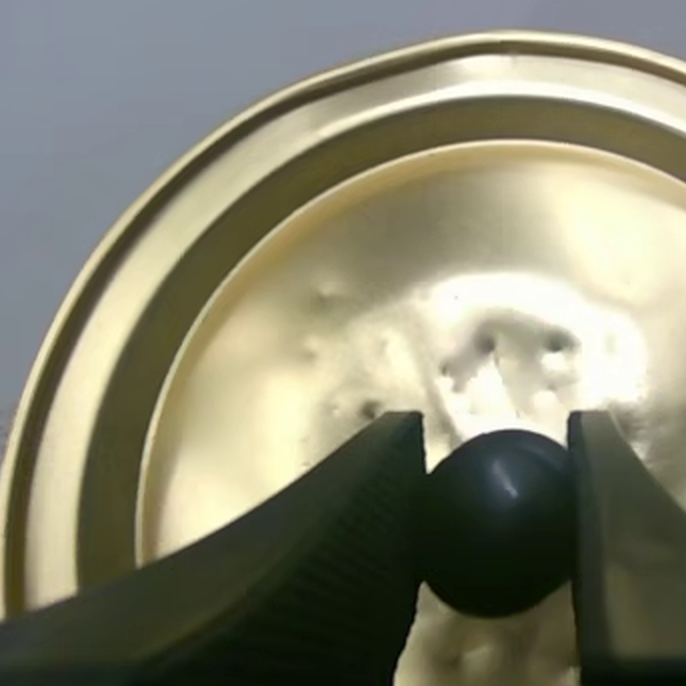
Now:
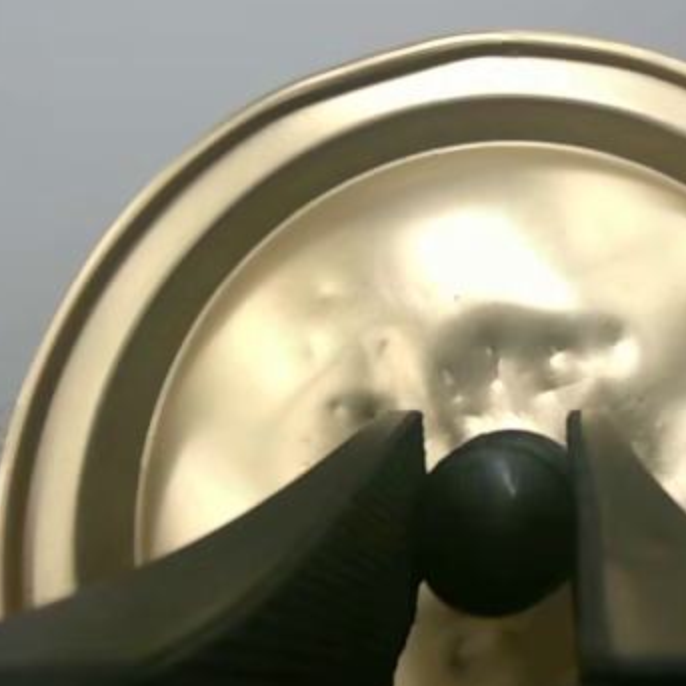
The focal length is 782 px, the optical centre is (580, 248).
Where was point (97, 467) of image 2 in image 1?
moved
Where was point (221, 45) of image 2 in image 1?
out of view
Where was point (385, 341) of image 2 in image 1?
moved
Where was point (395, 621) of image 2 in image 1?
on the gripper
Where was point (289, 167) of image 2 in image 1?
moved
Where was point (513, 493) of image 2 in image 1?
moved
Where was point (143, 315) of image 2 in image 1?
moved
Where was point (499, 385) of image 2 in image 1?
moved
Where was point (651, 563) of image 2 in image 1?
on the gripper
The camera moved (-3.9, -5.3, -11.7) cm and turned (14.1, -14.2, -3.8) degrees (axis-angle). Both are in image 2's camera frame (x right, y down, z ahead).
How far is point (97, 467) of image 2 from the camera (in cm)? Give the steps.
Same point in image 1: it moved, so can't triangulate
Estimated depth ~ 13.6 cm
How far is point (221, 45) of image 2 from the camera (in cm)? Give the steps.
Same point in image 1: out of view, so can't triangulate
Estimated depth ~ 36.3 cm
